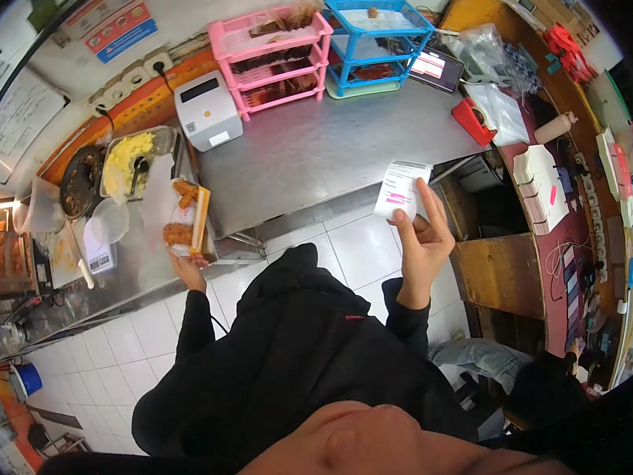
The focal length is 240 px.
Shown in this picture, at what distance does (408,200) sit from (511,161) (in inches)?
37.23

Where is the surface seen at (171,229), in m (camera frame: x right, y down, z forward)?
(-0.378, -0.024, 0.555)

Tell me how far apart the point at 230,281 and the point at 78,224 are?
954mm

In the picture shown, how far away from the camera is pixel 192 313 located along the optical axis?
0.484m

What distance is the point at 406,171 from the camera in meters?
0.288

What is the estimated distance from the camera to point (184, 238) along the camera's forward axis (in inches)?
22.04

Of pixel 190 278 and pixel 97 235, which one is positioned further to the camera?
pixel 97 235

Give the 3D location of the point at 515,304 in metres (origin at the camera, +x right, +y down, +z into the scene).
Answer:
(1.057, 0.340, 0.924)

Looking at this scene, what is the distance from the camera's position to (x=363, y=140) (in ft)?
2.590

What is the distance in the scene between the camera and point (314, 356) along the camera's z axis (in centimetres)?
22.8

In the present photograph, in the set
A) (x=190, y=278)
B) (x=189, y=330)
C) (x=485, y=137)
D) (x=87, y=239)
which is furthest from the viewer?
(x=485, y=137)

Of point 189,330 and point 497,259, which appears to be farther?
point 497,259

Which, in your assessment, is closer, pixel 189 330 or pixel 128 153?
pixel 189 330

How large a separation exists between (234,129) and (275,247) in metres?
0.899

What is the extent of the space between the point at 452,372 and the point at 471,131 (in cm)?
179.6

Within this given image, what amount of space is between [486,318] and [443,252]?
159.6 centimetres

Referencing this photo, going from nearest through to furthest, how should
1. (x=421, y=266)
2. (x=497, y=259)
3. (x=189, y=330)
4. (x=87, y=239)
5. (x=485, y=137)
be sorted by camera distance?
(x=421, y=266), (x=189, y=330), (x=87, y=239), (x=485, y=137), (x=497, y=259)

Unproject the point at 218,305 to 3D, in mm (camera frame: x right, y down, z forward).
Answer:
(-625, 437, 1438)

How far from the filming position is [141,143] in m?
0.620

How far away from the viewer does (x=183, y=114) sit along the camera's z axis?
1.923 feet

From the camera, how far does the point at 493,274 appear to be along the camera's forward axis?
3.569ft

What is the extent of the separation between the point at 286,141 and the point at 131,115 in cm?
64.5

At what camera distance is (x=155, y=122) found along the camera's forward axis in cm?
74.5
